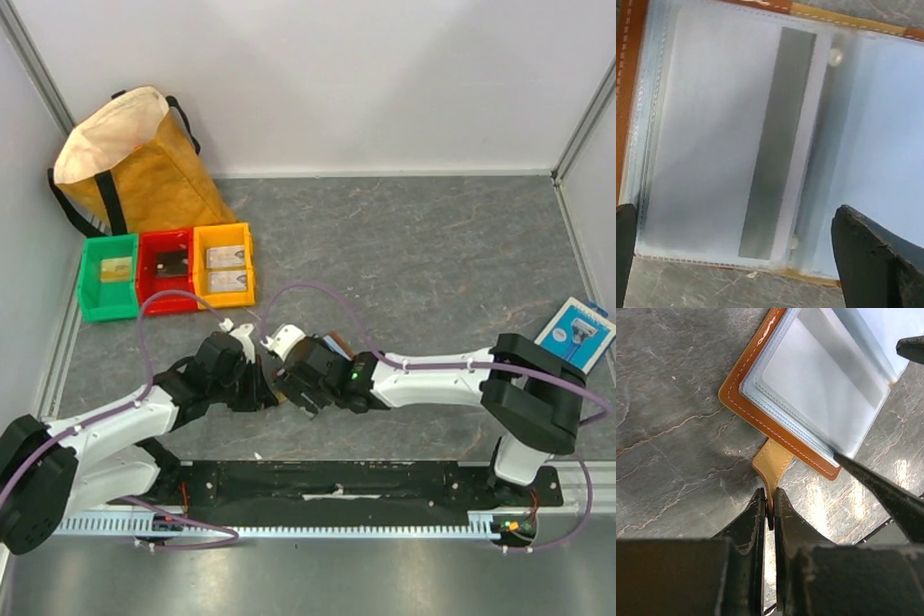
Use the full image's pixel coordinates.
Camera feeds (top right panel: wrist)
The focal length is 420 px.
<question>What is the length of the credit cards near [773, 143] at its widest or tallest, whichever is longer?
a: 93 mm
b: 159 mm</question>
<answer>a</answer>
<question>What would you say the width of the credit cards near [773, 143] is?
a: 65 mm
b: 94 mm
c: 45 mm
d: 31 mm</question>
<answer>a</answer>
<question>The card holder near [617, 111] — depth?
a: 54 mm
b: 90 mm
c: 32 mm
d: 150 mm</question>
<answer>d</answer>
